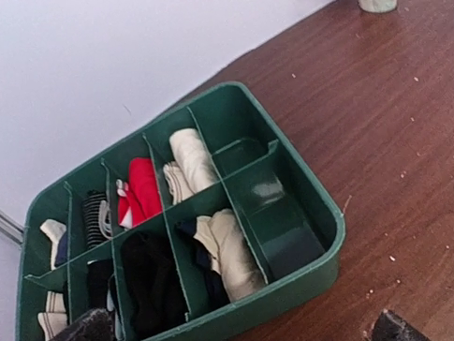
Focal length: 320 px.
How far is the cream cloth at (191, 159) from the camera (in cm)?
34.0
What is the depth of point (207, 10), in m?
0.478
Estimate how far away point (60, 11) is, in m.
0.365
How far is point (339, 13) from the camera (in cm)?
53.7
